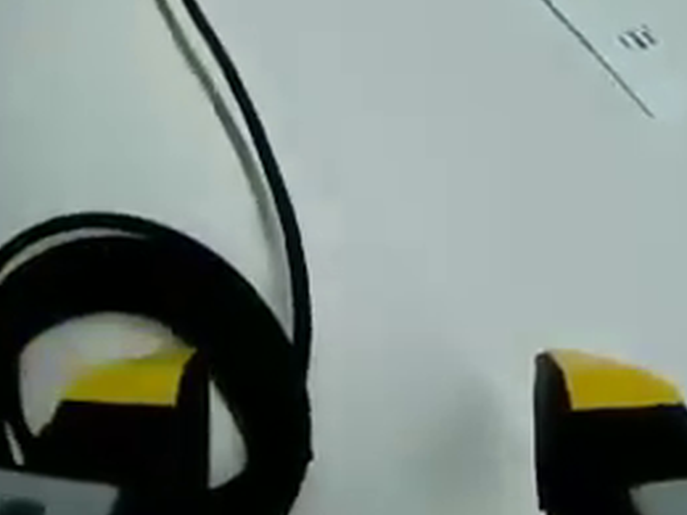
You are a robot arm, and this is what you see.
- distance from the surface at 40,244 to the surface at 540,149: 169 mm
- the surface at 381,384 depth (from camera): 146 mm
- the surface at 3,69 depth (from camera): 167 mm
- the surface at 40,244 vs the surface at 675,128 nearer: the surface at 40,244
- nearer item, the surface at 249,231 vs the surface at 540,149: the surface at 249,231
